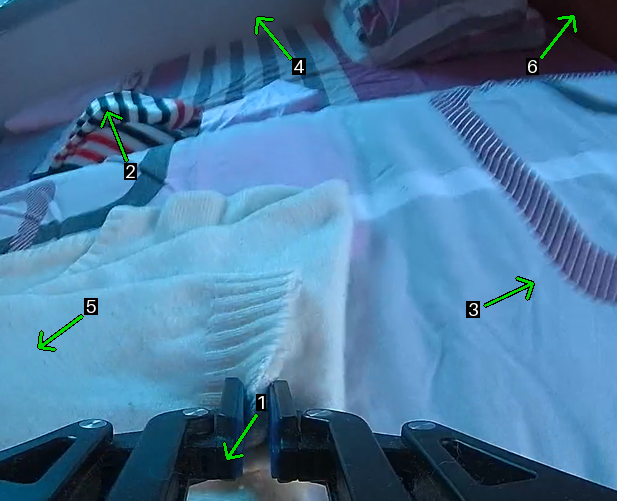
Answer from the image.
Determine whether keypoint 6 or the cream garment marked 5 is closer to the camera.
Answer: cream garment marked 5
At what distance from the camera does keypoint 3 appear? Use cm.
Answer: 18.7
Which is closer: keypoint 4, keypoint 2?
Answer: keypoint 2
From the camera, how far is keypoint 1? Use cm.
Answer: 8.9
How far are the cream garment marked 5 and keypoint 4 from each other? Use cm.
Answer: 168.3
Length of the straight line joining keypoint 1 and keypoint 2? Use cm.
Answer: 82.0
